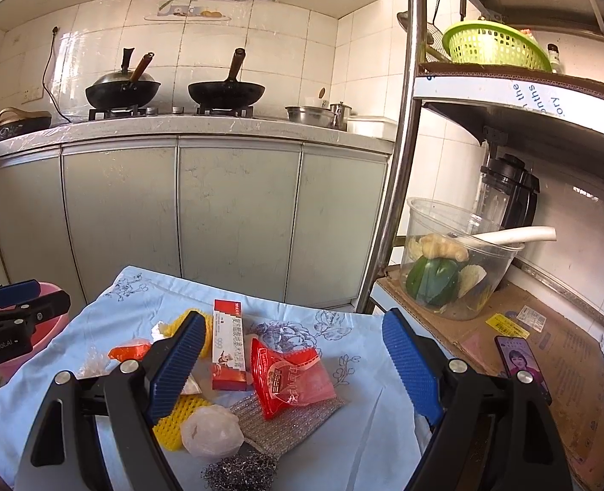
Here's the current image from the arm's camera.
Tell me the distance from the viewpoint to the surface at column 369, row 350.
=> Its depth is about 34 cm.
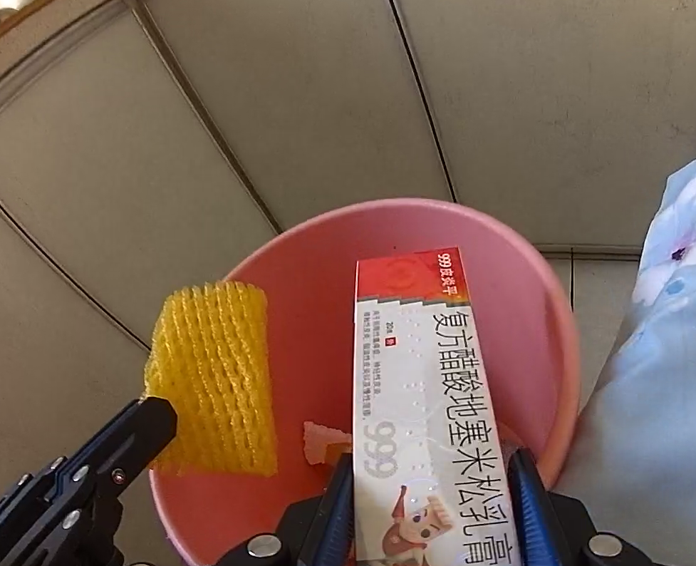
Tell me the distance from the viewpoint to the surface at column 492, row 276.
=> Its depth is about 23 cm.
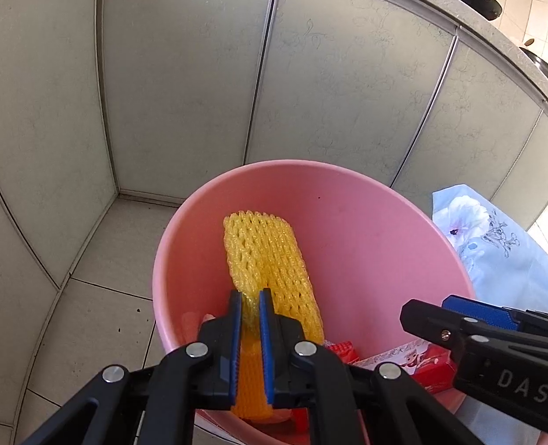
Tell me the distance from the viewpoint to the surface at column 265, row 13.
=> Its depth is about 41 cm.
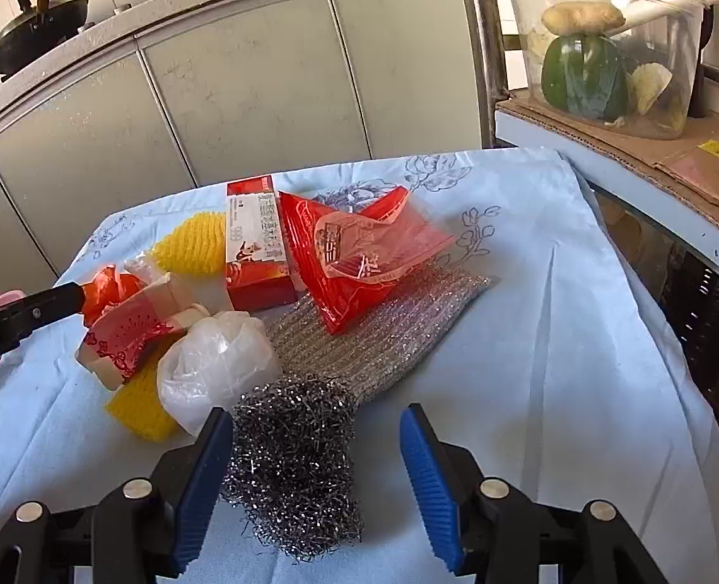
Tell me the distance from the viewpoint to the surface at column 346, row 82.
=> Its depth is about 76 cm.
